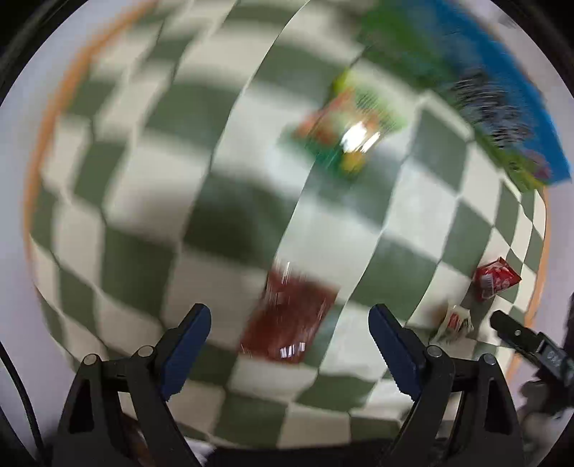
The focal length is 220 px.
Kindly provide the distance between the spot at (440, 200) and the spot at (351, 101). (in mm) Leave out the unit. 133
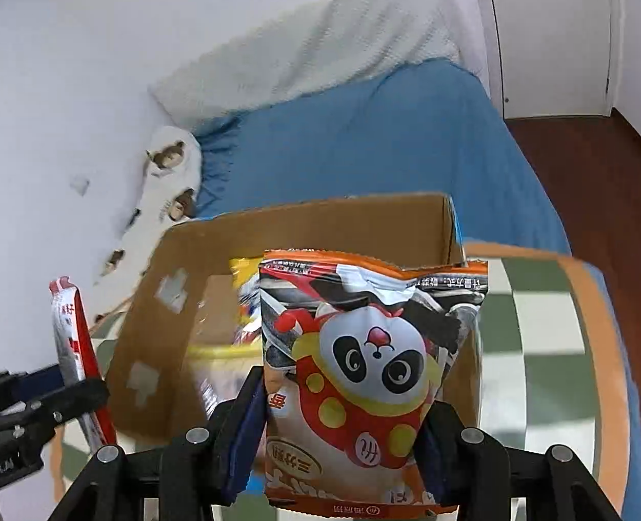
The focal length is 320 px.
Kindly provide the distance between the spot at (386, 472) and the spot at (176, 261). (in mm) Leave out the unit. 360
